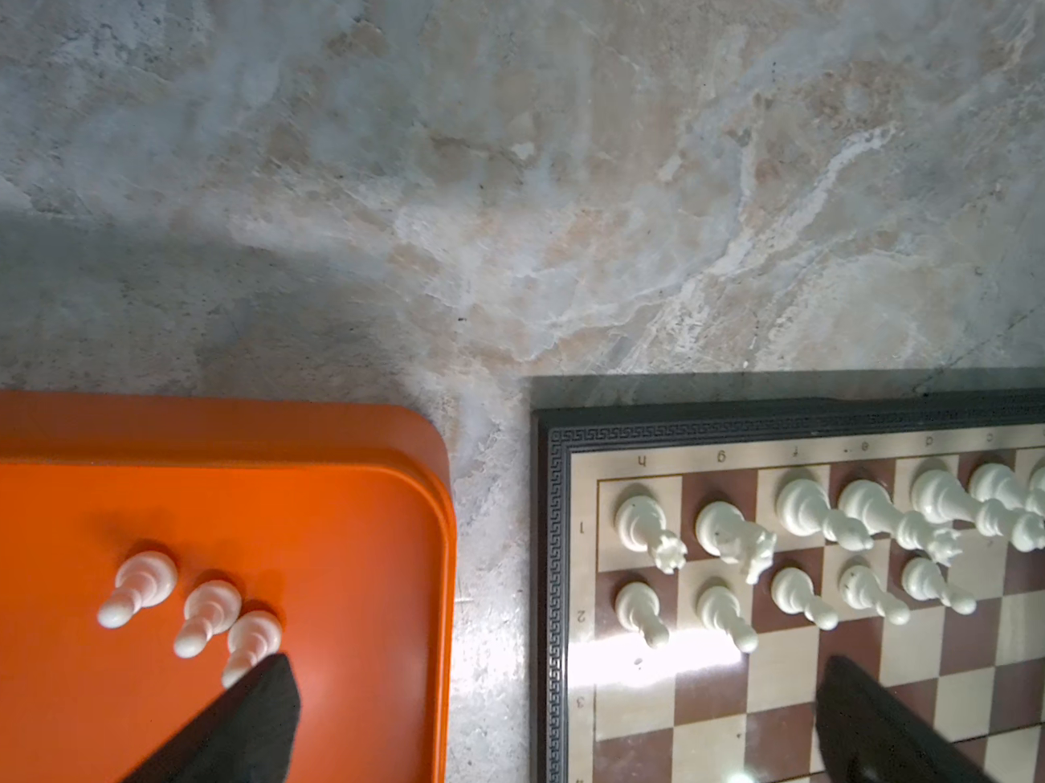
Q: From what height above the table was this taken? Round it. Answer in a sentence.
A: The lens's height over the table is 7 inches.
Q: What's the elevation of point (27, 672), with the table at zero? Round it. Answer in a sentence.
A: Relative to the table, the height of point (27, 672) is 0 inches.
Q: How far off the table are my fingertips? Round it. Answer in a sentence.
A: To bring its tips level with the table, the hand must descend 4 inches.
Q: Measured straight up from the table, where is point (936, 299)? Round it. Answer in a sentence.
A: Relative to the table, the height of point (936, 299) is 0 inches.
